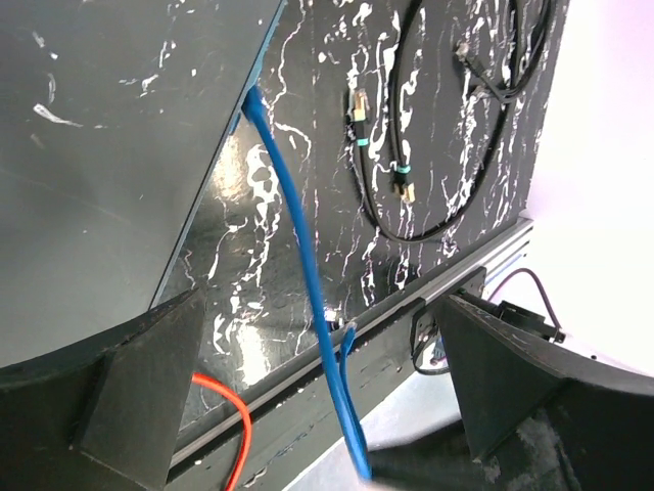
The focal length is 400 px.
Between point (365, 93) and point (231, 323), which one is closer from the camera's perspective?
point (231, 323)

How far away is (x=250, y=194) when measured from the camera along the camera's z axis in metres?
0.28

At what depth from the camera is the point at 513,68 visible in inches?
20.18

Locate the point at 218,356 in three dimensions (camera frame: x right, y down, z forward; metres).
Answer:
(-0.086, 0.083, 0.309)

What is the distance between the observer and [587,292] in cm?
75.3

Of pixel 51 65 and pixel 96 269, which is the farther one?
pixel 96 269

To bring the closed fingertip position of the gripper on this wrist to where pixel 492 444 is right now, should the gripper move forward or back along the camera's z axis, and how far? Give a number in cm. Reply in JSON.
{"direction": "back", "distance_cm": 4.8}

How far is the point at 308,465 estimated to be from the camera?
0.45 m

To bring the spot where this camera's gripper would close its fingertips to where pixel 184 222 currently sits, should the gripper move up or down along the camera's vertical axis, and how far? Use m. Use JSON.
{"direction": "up", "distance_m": 0.033}

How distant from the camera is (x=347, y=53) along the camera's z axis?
30.7 cm

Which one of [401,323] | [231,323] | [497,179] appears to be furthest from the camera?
[497,179]

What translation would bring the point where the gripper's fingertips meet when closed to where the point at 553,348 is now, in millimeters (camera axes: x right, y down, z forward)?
(54, 4, -57)

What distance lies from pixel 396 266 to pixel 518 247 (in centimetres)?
41.5

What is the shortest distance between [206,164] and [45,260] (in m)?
0.08

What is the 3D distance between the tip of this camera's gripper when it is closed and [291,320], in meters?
0.22

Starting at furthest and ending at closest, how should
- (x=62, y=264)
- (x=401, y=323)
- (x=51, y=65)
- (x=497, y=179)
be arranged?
(x=497, y=179) > (x=401, y=323) > (x=62, y=264) > (x=51, y=65)

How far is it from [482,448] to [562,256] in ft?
2.54

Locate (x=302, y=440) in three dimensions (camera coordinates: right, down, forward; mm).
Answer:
(-27, 205, 425)

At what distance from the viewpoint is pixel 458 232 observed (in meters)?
0.55

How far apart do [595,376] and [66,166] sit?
189 mm

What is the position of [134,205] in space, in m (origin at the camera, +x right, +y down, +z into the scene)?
(-0.091, -0.021, 0.186)

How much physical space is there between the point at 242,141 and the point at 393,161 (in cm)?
17.6

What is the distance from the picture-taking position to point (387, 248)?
17.06 inches

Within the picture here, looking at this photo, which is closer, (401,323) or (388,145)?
(388,145)

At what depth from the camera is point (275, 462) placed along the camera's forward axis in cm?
40.2

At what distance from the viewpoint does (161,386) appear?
0.346 feet

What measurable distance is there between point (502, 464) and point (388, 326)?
1.291ft
